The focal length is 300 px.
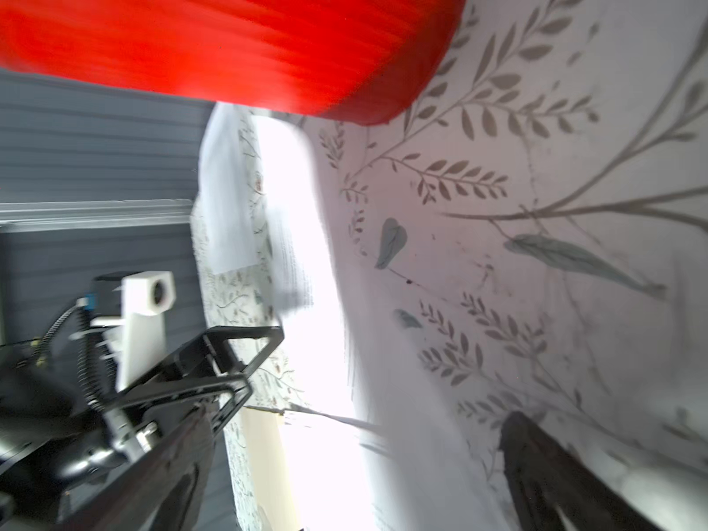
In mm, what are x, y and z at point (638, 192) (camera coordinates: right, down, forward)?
(75, -18, 77)

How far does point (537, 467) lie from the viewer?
0.248 ft

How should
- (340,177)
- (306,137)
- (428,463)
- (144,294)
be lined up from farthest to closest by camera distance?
1. (144,294)
2. (306,137)
3. (340,177)
4. (428,463)

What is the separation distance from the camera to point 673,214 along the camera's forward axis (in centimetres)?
7.2

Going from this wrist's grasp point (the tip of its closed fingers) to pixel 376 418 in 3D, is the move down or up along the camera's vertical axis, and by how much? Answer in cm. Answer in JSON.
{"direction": "down", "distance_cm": 4.3}

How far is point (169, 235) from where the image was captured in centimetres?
78.0

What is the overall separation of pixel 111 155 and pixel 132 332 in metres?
0.420

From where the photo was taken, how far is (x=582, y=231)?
88mm

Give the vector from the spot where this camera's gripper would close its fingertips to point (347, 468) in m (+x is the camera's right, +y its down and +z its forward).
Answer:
(-0.006, 0.096, 0.134)

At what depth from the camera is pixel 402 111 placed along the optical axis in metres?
0.139

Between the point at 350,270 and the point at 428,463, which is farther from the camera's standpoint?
the point at 350,270

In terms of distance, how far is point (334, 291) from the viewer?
0.215 metres

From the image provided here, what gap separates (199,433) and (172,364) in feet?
0.686

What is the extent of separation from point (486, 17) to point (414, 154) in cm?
5.2

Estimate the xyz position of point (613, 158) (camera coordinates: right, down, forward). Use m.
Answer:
(0.072, -0.028, 0.080)

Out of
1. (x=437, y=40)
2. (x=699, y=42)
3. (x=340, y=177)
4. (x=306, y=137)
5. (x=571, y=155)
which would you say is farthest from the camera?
(x=306, y=137)

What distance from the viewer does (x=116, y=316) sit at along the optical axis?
0.239m

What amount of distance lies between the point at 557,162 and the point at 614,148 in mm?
14

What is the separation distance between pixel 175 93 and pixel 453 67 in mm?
105

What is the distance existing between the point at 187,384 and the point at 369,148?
19.0cm

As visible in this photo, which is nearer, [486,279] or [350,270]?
[486,279]

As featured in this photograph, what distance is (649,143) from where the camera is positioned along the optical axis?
2.91 inches

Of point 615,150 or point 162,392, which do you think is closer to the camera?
point 615,150

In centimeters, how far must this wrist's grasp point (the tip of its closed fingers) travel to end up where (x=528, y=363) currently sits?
6.6

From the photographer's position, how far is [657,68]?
0.071 metres

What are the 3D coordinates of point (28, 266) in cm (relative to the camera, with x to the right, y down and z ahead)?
(-67.6, 0.2, 63.1)

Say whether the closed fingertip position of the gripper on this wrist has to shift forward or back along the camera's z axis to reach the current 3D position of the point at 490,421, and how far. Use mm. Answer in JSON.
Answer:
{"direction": "forward", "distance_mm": 28}
